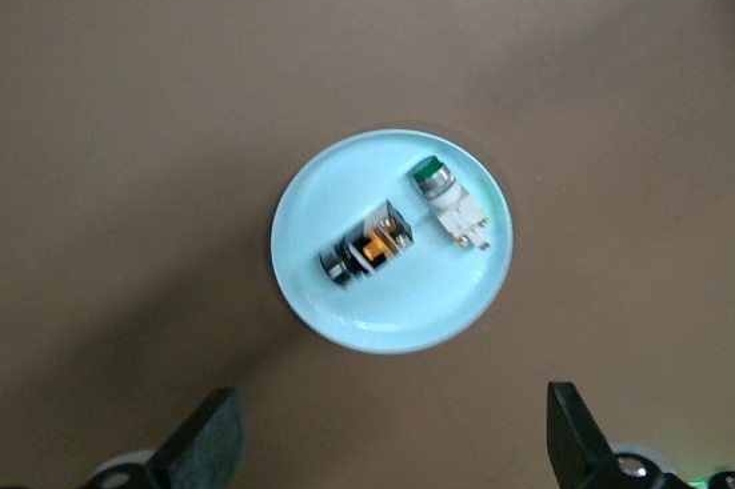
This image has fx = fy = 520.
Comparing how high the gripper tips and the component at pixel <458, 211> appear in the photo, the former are lower.
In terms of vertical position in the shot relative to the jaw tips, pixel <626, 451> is further down.
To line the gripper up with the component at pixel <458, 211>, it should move 3 centimeters to the right and 4 centimeters up.
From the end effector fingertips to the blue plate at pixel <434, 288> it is 27 centimeters.
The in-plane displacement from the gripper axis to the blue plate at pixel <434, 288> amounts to 1 centimeter to the right and 4 centimeters down.
